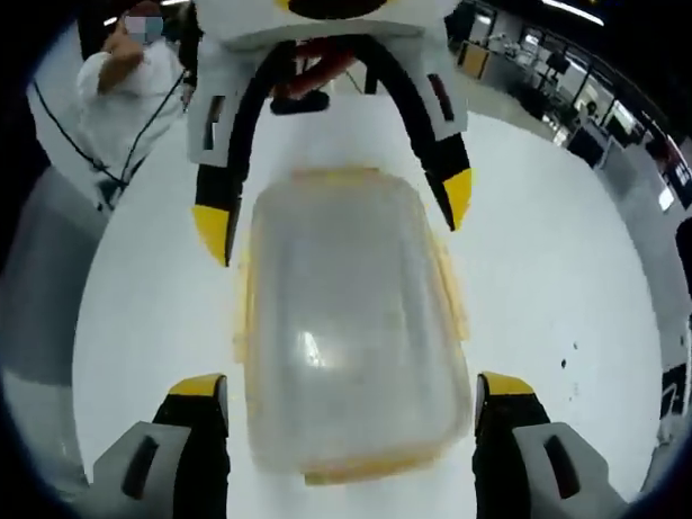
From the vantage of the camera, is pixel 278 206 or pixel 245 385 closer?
pixel 245 385

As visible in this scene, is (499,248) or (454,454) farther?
(499,248)

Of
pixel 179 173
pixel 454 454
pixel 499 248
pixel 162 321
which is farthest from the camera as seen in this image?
pixel 179 173

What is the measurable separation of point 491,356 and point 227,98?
0.257 m

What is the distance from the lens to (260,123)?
0.331 metres

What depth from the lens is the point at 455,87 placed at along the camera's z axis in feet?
0.266

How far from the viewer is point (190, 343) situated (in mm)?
167

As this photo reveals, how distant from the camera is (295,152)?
0.288 m

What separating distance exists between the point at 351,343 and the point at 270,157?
0.251 m

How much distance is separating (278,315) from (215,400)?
107 mm

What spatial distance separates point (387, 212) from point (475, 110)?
286.2 cm

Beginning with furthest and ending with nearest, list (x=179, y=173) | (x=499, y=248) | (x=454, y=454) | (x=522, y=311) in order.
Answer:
(x=179, y=173), (x=499, y=248), (x=522, y=311), (x=454, y=454)

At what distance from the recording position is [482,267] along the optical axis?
21.7cm

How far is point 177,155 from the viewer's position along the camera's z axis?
295 millimetres

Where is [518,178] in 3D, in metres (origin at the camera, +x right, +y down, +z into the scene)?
(0.285, -0.137, 0.303)

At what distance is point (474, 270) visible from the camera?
0.704ft

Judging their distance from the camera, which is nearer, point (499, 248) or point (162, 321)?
point (162, 321)

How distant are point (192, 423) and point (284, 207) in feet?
0.685

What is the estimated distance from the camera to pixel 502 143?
0.358 metres

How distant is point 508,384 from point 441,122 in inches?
4.90

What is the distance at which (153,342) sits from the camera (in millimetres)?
162

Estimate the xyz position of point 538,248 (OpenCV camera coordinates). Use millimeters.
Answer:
(250, -16, 236)

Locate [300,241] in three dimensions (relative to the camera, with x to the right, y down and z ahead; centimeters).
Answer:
(-4.0, -1.6, 21.2)
